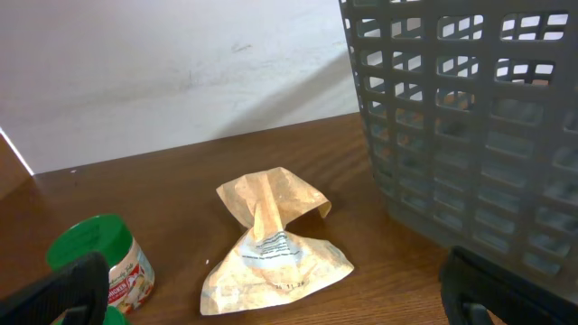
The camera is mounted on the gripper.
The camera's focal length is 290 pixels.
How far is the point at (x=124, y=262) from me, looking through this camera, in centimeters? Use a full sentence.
Relative to the camera, the point at (x=124, y=262) sits at a depth of 27 cm.
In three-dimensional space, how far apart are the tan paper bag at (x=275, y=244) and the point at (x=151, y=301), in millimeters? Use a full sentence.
The distance separating the tan paper bag at (x=275, y=244) and the point at (x=151, y=301) is roughly 150 mm.
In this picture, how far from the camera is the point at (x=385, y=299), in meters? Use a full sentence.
Seen from the camera, the point at (x=385, y=299) lies at a depth of 0.26 m.
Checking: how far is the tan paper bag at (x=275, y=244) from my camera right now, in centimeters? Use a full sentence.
The distance from the camera to the tan paper bag at (x=275, y=244) is 27 cm.
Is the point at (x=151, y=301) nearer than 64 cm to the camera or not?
yep
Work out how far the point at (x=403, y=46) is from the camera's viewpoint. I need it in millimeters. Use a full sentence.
Relative to the camera, the point at (x=403, y=46) sits at a depth of 191 mm.
